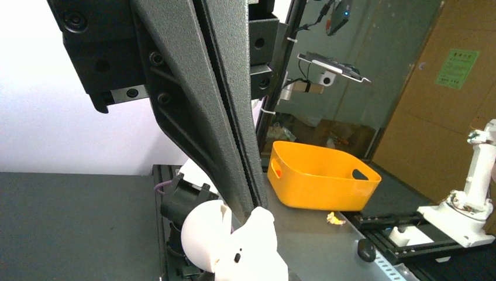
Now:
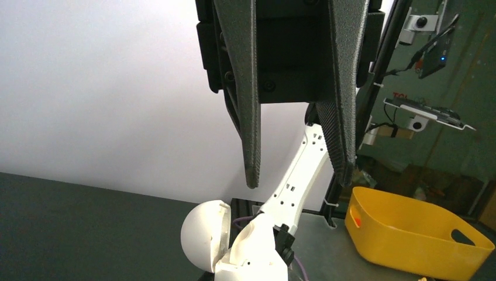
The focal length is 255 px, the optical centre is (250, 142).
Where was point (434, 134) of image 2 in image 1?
[340, 88]
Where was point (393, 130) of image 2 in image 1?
[307, 85]
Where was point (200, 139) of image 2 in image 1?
hidden
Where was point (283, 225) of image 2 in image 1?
[204, 184]
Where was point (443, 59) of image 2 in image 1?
[346, 14]
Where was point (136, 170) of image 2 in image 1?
[25, 144]
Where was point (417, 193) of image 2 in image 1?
[328, 143]
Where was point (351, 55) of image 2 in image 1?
moved
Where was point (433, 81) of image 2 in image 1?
[340, 42]
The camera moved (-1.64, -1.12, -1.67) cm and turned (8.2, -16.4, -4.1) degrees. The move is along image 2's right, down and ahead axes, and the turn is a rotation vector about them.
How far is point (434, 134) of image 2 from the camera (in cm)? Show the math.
In image 1: (340, 88)
Lens distortion: small
Corrected for the turn = (340, 88) rotated by (-8.2, 16.4, 4.1) degrees = (434, 130)
Parallax in y = 130 − 134 = -4 px, too small to triangulate
Depth by eye ≈ 282.2 cm
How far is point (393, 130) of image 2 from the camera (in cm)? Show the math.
In image 1: (307, 85)
Lens distortion: small
Corrected for the turn = (307, 85) rotated by (-8.2, 16.4, 4.1) degrees = (392, 126)
Parallax in y = 126 − 130 = -4 px, too small to triangulate
Depth by eye ≈ 74.3 cm
